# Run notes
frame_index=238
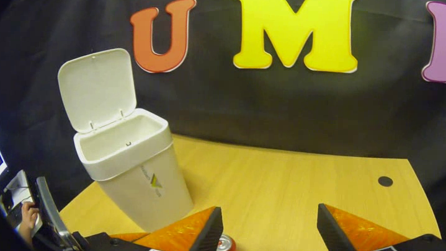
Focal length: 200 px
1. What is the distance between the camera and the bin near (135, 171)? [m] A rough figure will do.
0.36
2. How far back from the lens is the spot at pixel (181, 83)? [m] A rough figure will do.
0.73
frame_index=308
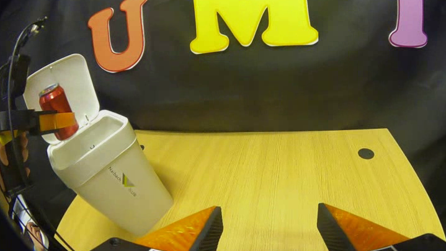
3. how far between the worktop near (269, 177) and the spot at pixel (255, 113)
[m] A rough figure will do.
0.25
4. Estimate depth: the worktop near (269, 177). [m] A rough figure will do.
0.54
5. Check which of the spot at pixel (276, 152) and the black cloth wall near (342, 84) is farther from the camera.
spot at pixel (276, 152)
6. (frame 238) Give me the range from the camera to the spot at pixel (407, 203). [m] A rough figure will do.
0.36
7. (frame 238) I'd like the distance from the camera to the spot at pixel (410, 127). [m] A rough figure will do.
0.44
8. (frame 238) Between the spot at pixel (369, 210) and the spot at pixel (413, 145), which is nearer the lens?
spot at pixel (369, 210)
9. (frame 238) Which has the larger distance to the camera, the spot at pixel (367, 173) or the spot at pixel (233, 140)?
spot at pixel (233, 140)
